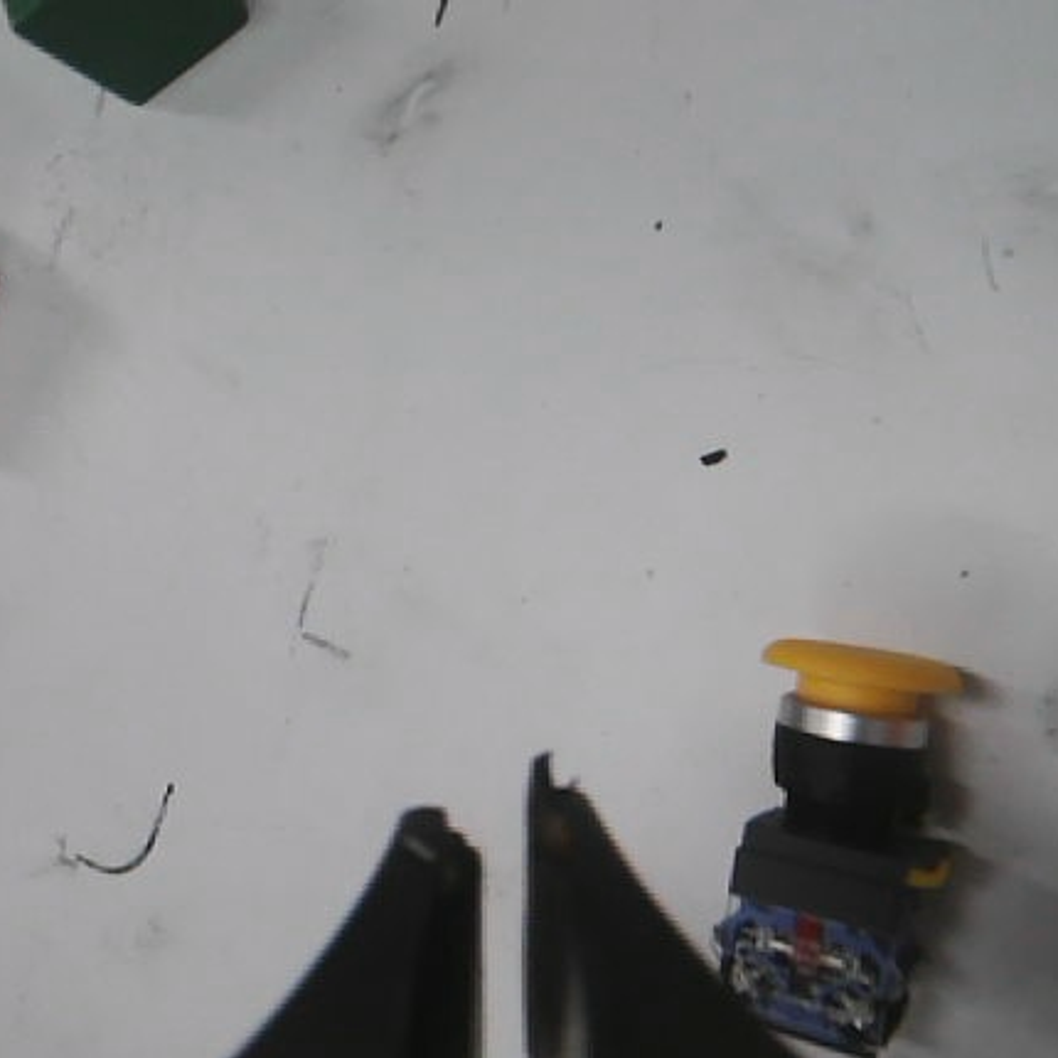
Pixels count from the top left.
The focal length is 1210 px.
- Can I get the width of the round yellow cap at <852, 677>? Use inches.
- 0.5 in
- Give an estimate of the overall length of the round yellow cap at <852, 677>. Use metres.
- Probably 0.031 m.
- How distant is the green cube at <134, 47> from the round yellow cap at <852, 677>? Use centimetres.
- Close to 27.4 cm.
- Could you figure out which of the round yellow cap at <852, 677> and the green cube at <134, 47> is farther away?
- Farther: the green cube
